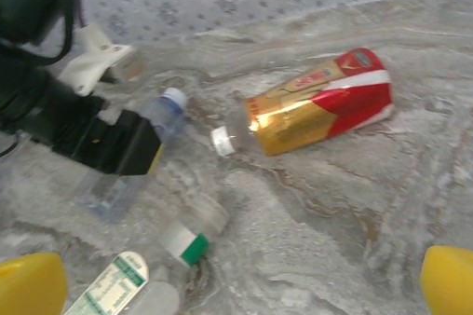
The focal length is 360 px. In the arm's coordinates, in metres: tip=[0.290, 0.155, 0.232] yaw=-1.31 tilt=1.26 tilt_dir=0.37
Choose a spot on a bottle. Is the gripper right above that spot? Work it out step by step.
Bottle: at (129, 305)
Where the gripper would land: below the picture
Offset right in the picture ~ -0.145 m
Offset up in the picture ~ 0.061 m
Picture right, in the arm's axes = (cos(yaw), sin(yaw)) = (cos(-1.31), sin(-1.31)) = (0.258, -0.966)
Picture up, in the arm's axes = (-sin(yaw), cos(yaw)) = (0.966, 0.258)
Move = offset right * picture right + offset up * picture up = -0.145 * (0.258, -0.966) + 0.061 * (0.966, 0.258) = (0.022, 0.156) m
New position = tip + move = (0.290, 0.155) + (0.022, 0.156) = (0.312, 0.311) m
Length of the move = sqrt(0.022**2 + 0.156**2) = 0.158 m
Lined up (within 0.02 m)? 0.158 >= 0.02, so no
